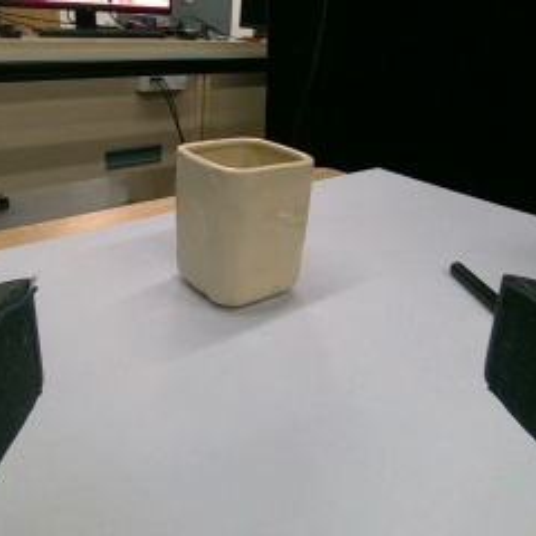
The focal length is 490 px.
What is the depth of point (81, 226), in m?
0.543
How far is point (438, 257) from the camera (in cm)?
45.6
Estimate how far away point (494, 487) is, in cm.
22.9
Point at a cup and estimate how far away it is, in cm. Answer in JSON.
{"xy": [242, 175], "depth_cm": 30.9}
